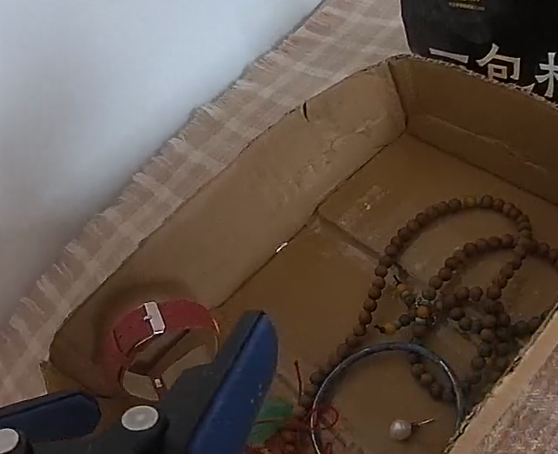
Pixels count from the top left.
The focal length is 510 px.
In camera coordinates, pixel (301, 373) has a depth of 24.5 centimeters.
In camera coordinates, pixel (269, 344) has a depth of 11.8 centimeters.
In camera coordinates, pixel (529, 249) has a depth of 22.2 centimeters.
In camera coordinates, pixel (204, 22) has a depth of 42.8 centimeters.
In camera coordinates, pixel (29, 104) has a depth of 35.8 centimeters.
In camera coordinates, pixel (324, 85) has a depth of 40.3 centimeters.
